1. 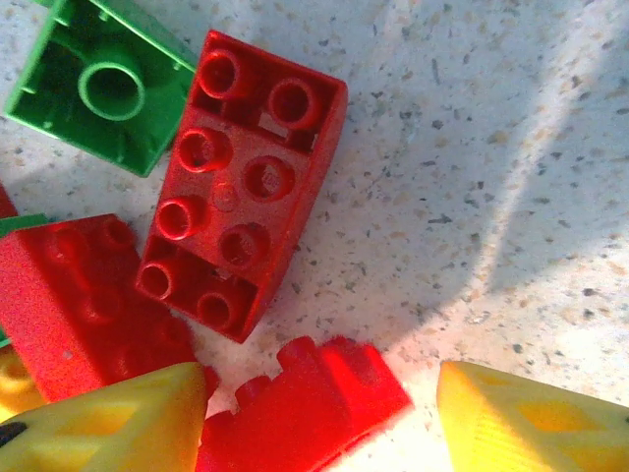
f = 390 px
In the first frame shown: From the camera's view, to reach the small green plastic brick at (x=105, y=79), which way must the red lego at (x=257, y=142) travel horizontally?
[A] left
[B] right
A
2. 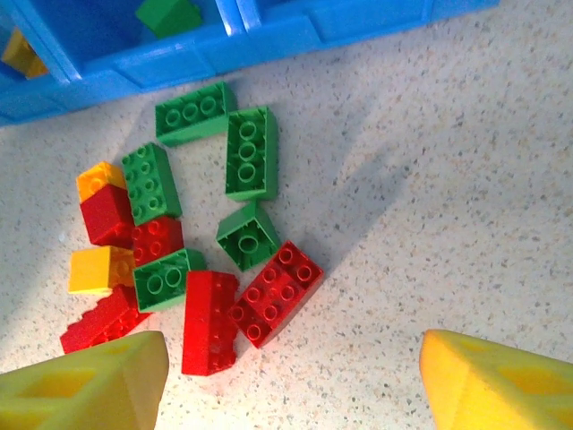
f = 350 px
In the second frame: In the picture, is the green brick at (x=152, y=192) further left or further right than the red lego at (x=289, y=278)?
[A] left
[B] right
A
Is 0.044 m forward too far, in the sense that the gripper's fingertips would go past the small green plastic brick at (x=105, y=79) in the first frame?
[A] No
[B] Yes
B
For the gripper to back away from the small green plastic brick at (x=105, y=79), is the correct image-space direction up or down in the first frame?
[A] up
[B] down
B
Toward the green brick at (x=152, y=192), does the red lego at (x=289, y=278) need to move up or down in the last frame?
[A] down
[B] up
B
